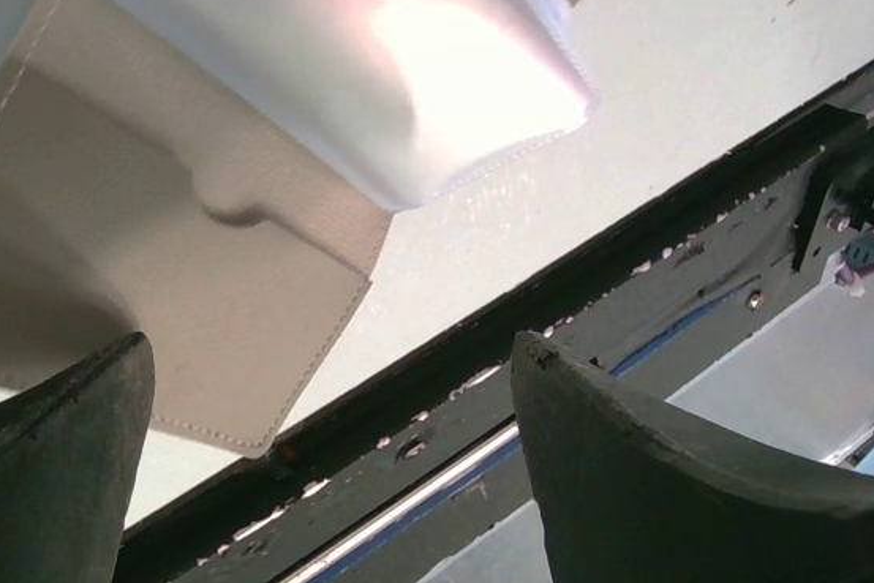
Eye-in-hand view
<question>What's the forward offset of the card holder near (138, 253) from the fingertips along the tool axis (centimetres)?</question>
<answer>around 2.2 centimetres</answer>
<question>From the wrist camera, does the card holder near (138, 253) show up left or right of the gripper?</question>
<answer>left</answer>
